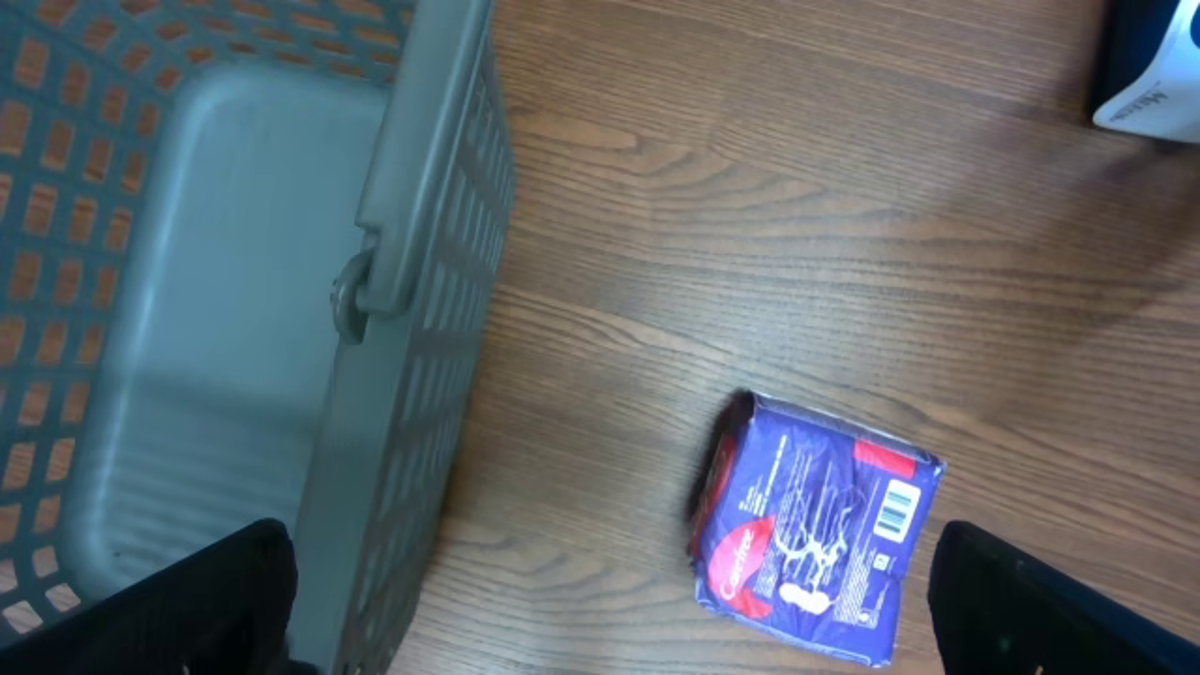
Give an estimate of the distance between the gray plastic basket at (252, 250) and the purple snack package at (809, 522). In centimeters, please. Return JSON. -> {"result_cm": 40.1}
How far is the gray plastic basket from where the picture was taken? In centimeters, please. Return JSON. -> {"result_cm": 41.5}
